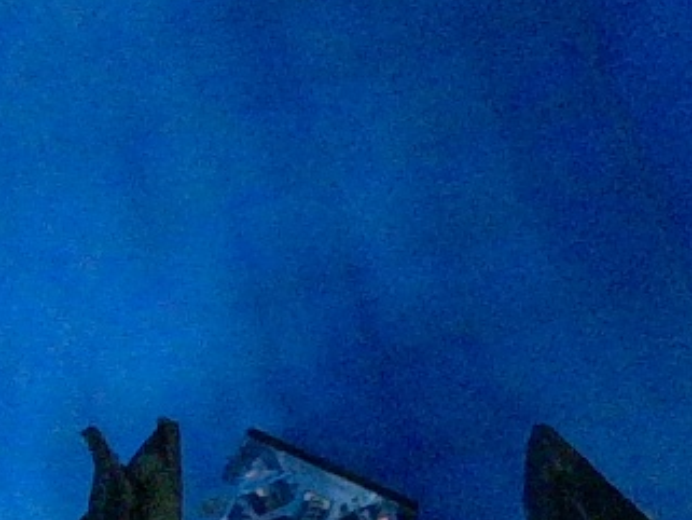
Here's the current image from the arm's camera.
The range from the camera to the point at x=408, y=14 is 0.19 m.
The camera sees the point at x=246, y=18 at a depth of 0.19 m.
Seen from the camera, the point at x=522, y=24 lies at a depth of 0.19 m.
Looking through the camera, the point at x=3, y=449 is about 0.17 m away.
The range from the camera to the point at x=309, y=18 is 0.19 m.
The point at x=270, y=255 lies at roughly 0.18 m from the camera.
